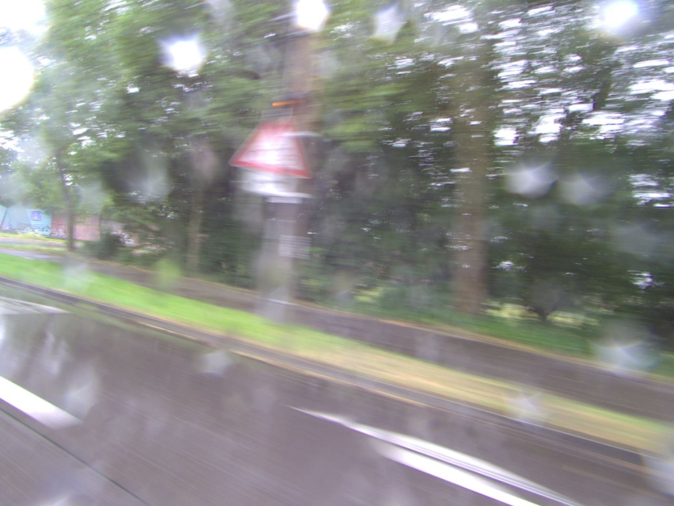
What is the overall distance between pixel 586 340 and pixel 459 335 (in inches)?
112

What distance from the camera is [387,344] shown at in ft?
29.1

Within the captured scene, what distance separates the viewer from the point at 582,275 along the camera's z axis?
11844mm

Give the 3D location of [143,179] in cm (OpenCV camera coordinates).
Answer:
(-913, -330, 1912)

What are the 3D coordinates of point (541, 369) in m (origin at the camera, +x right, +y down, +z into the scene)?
(3.92, 2.16, 8.21)

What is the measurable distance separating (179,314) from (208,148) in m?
3.24

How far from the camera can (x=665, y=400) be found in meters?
6.94

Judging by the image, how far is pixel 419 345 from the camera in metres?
9.09

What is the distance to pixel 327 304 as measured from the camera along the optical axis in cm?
1383

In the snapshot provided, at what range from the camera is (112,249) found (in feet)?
76.7

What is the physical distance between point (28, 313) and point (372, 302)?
898 cm

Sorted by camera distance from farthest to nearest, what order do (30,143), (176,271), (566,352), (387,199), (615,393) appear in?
(30,143) > (176,271) > (387,199) > (566,352) > (615,393)

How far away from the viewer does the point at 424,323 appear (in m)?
11.4

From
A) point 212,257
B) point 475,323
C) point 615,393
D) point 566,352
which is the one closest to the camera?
point 615,393

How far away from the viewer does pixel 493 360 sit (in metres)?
8.46

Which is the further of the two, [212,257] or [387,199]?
[212,257]

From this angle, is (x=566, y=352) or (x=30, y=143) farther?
(x=30, y=143)

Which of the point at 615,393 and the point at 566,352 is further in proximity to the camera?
the point at 566,352

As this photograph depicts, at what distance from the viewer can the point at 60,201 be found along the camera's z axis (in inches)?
1077

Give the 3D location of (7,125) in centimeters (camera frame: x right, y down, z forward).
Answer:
(-1943, -723, 2361)

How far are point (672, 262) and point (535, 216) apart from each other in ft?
9.51

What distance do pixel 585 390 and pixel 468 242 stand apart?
191 inches

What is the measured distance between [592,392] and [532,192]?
6.23 metres
